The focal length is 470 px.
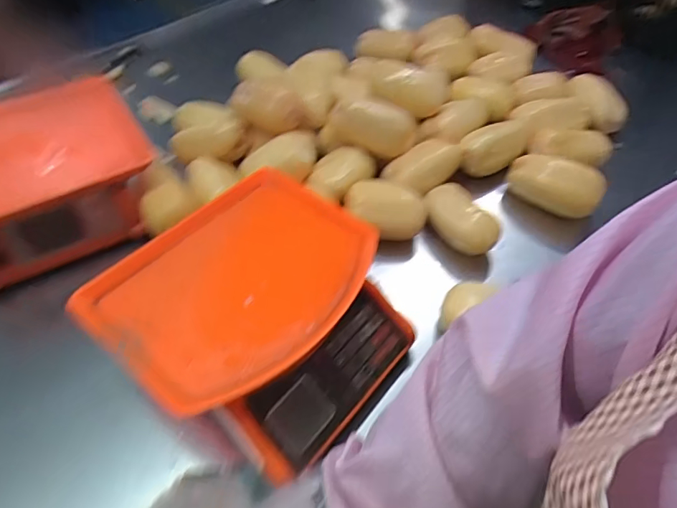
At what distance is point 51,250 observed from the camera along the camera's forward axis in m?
0.619

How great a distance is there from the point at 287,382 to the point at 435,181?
394 mm

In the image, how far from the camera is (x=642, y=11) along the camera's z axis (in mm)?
1009

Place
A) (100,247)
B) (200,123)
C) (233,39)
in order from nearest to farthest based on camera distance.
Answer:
1. (100,247)
2. (200,123)
3. (233,39)

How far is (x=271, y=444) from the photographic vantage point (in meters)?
0.451

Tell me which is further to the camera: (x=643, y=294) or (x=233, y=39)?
(x=233, y=39)

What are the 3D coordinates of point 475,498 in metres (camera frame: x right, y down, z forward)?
(0.098, 0.173, 0.333)

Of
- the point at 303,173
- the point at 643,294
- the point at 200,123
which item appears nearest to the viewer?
the point at 643,294

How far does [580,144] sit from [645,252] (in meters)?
0.577

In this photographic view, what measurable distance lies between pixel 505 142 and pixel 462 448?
0.566 meters

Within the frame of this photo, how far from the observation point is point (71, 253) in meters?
0.638

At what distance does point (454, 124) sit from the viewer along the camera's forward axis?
30.77 inches

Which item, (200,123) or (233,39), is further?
(233,39)

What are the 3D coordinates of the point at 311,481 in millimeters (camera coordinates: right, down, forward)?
(-23, 191, 396)

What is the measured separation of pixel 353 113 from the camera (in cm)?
71.7

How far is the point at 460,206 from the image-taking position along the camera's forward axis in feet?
2.270

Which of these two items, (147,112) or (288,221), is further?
(147,112)

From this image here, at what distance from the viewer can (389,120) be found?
28.56 inches

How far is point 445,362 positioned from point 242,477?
0.226 m

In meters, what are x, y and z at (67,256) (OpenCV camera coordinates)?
(-0.368, 0.003, 0.638)

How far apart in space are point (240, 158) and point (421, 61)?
445 millimetres

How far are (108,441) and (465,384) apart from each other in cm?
94.4

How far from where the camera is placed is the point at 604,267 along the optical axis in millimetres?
285
